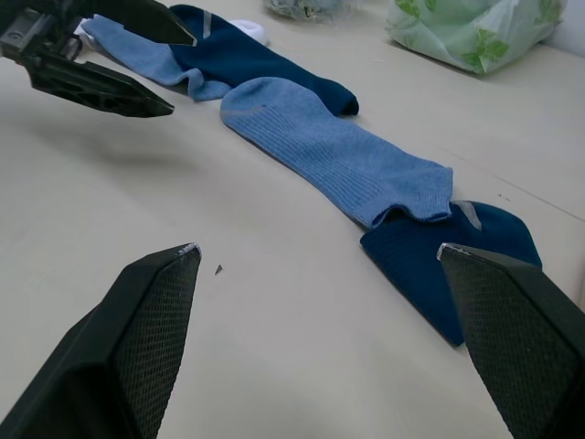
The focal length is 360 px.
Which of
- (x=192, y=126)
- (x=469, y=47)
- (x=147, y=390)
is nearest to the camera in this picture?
(x=147, y=390)

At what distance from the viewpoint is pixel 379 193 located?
0.253 meters

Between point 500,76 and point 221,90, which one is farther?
point 500,76

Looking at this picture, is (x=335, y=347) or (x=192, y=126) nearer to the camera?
(x=335, y=347)

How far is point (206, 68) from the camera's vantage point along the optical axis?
1.134ft

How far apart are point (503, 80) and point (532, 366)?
496 mm

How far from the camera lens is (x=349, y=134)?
0.295 m

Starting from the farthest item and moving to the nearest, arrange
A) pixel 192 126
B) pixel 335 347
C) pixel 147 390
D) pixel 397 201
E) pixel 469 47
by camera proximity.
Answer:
pixel 469 47, pixel 192 126, pixel 397 201, pixel 335 347, pixel 147 390

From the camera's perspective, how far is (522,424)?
0.069 m

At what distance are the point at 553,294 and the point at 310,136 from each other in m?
0.239

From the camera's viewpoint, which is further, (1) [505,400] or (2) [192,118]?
(2) [192,118]

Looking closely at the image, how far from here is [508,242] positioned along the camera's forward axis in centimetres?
22.5

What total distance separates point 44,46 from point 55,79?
21mm

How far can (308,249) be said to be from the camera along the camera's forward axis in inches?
8.95

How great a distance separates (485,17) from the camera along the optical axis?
41.8 cm

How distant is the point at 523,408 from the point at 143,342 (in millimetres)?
73

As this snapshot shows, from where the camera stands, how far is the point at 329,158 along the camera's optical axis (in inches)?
11.22

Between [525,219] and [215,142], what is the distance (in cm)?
25.0

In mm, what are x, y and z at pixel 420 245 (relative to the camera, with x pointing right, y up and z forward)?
(79, -16, 226)

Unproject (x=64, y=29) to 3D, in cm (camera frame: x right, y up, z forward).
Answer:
(-14.5, 12.0, 22.3)

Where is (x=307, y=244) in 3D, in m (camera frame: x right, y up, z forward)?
(0.008, -0.015, 0.230)

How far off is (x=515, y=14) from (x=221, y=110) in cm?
36.3

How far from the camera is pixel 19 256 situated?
194 mm
